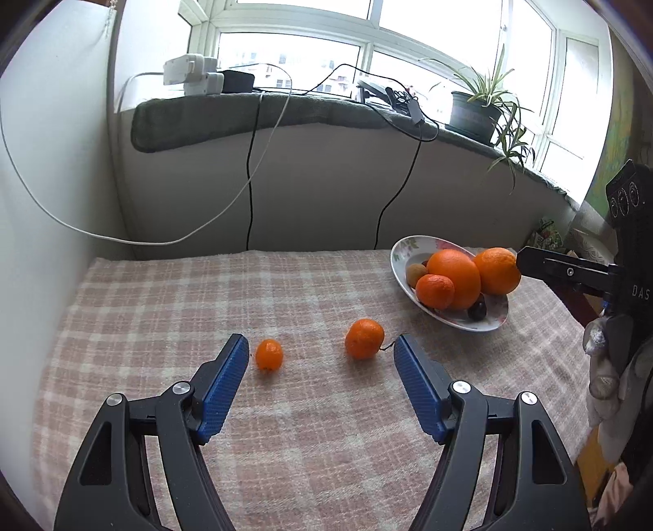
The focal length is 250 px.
Can you tell how far the pink checked cloth near (204,294) is from the camera?
=> approx. 0.251 m
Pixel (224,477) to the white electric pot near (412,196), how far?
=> no white electric pot in view
Locate a dark fruit with one point.
=> (476,311)
Report the depth value at the padded windowsill near (245,114).
=> approx. 0.307 m
